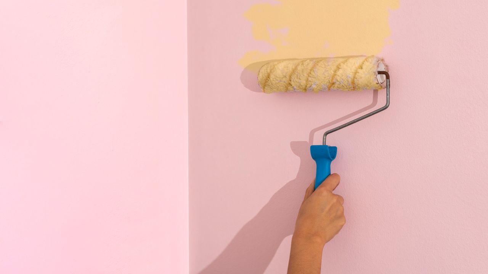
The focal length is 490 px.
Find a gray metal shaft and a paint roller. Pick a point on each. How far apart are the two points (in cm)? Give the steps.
Gray metal shaft: at (365, 115), depth ≈ 90.9 cm
Paint roller: at (324, 82), depth ≈ 91.0 cm
Gap in the image plane ≈ 9.7 cm
Depth gap = 91.0 − 90.9 = 0.1 cm
Total distance = √(gap in the image plane² + depth gap²) = √(9.7² + 0.1²) = 9.7 cm
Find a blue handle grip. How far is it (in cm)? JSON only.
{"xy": [322, 161], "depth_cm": 93.6}
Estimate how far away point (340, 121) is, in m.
0.95
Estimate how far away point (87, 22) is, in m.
0.93
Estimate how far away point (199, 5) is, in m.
1.13
